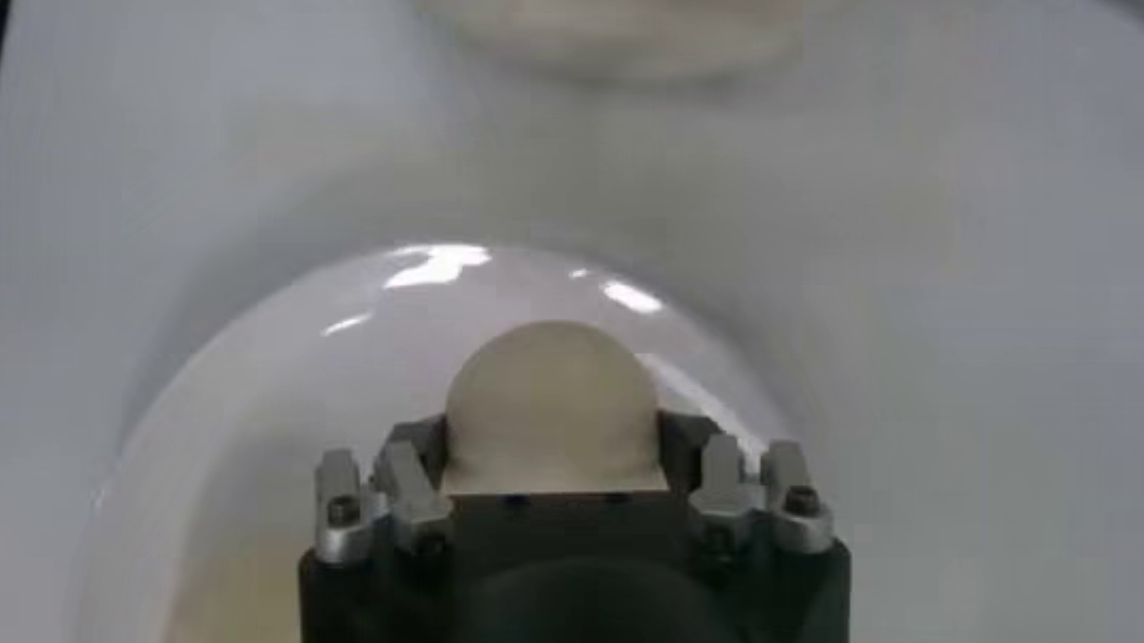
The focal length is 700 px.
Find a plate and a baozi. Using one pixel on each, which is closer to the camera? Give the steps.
Plate: pixel (209, 452), depth ≈ 29.4 cm
Baozi: pixel (550, 405), depth ≈ 22.4 cm
Comparison: 22.4 < 29.4
Closer to the camera: baozi
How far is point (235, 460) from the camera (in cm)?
29.8
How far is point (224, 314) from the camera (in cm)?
32.1
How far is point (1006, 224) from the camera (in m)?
0.351
